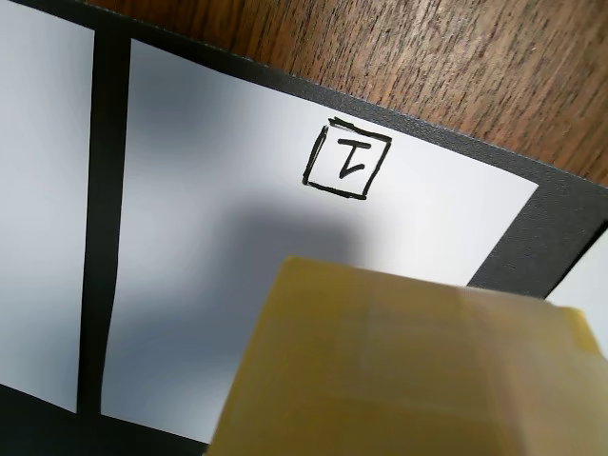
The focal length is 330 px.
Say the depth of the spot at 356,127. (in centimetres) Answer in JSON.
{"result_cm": 12.0}
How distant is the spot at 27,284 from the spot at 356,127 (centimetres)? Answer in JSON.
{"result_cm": 15.9}
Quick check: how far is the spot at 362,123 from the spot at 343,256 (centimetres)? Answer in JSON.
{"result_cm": 5.6}
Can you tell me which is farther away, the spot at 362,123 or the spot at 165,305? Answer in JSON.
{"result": "spot at 165,305"}
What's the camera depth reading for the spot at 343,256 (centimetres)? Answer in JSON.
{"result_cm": 14.7}
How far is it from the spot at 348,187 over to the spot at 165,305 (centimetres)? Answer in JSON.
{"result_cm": 10.2}
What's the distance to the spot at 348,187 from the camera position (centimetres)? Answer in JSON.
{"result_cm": 13.1}
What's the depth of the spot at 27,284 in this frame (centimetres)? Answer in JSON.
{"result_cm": 14.2}
